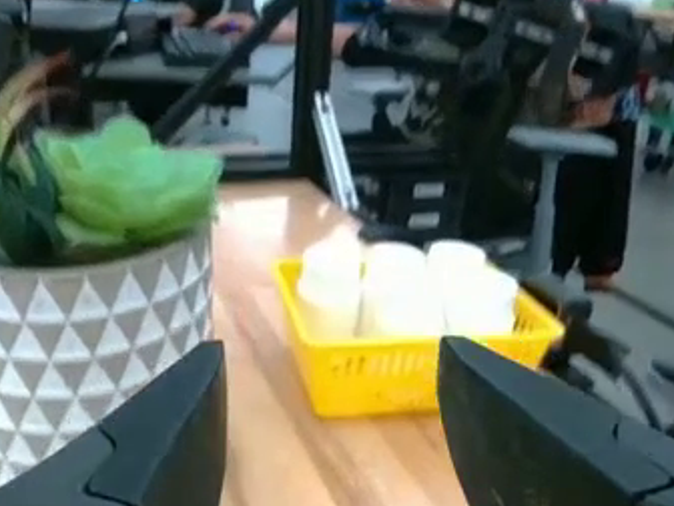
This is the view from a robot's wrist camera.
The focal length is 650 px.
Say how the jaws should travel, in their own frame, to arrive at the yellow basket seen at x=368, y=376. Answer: Right: 0.045 metres; down: 0.136 metres; forward: 0.219 metres
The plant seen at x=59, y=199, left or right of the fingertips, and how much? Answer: Left: 0.093 metres
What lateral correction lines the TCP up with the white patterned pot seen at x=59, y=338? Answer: Left: 0.093 metres
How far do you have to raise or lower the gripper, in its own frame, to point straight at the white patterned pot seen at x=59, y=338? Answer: Down: 0.066 metres
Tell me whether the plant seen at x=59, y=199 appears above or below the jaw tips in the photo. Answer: Above
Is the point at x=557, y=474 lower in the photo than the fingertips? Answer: Yes
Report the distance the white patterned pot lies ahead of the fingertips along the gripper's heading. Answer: About 0.131 metres
